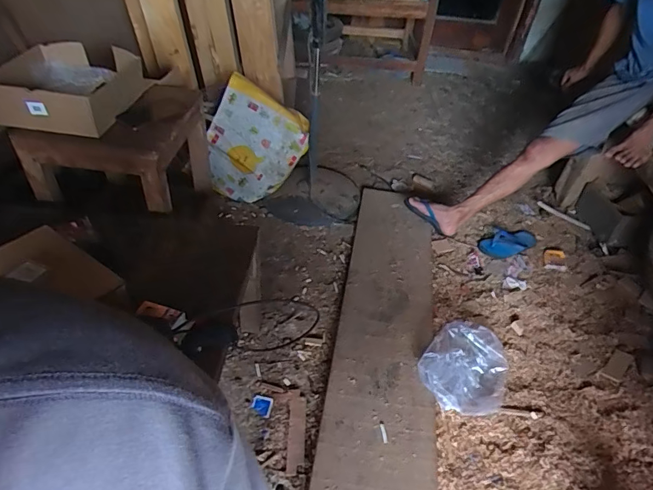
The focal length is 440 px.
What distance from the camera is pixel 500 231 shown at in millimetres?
1654

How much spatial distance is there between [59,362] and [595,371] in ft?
4.615

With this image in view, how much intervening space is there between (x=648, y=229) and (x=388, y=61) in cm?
168.4

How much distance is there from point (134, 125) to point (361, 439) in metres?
0.915

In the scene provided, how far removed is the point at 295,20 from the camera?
2.395 m

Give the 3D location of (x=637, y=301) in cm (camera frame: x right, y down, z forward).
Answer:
(99.8, 18.2, 140.9)

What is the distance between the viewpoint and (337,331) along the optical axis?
1261 mm

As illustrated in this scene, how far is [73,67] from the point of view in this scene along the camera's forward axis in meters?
1.154

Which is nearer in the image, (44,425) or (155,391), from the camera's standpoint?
(44,425)

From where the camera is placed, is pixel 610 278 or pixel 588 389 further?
pixel 610 278

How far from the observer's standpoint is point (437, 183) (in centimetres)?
191.5

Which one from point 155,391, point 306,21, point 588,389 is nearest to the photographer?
point 155,391

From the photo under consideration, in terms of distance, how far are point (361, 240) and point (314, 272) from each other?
0.226 m

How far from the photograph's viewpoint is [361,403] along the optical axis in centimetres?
109.2

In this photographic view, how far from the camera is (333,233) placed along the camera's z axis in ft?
5.192

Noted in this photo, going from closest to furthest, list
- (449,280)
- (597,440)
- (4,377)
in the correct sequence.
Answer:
(4,377)
(597,440)
(449,280)

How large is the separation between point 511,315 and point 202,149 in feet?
3.514

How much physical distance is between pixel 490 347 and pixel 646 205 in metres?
0.828

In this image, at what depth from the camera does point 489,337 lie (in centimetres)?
123.6

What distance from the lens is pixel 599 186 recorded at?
172.4 centimetres

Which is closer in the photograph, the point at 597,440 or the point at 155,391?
the point at 155,391

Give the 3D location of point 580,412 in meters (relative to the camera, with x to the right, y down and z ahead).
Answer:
(0.661, 0.436, 1.142)

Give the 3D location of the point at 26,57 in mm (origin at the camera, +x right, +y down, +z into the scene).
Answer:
(-763, -477, 1119)
